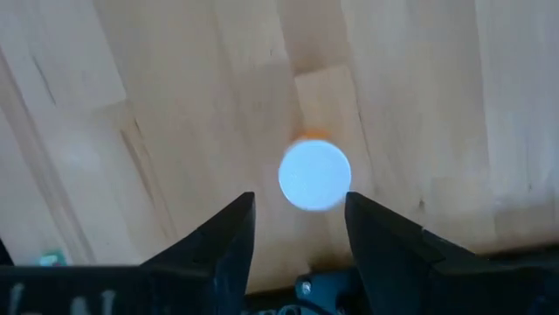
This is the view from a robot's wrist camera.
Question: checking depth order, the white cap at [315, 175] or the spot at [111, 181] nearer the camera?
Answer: white cap at [315, 175]

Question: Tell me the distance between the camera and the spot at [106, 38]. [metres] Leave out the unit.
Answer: 0.238

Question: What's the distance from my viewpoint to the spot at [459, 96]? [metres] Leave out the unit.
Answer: 0.226

